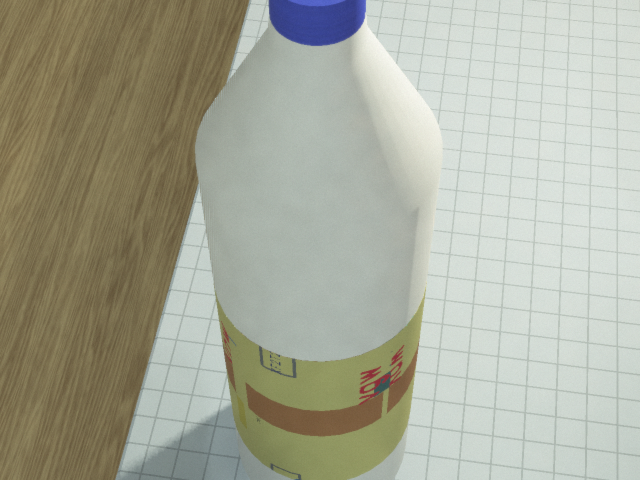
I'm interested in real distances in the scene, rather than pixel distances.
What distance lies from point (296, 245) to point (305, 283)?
2.3 cm

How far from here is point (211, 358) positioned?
2.011ft

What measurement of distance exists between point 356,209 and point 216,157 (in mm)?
52

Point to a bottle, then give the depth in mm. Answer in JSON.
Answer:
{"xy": [319, 243], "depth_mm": 371}

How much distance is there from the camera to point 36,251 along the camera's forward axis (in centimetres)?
154.6

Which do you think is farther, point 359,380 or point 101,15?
point 101,15

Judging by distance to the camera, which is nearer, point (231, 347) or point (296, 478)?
point (231, 347)

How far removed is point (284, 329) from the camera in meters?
0.419

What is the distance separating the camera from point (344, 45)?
34.0cm

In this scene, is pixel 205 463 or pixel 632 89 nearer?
pixel 205 463

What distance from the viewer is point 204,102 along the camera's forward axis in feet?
5.603

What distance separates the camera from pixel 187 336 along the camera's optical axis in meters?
0.621

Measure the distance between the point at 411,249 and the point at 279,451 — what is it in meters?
0.153

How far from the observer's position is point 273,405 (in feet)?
1.555

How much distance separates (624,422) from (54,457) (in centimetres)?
93.0

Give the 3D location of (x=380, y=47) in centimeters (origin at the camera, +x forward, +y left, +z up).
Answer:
(36.3, -2.0, 6.3)

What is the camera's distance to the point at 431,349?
0.616m

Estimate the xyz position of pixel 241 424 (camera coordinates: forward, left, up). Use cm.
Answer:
(52.3, 3.7, -8.6)
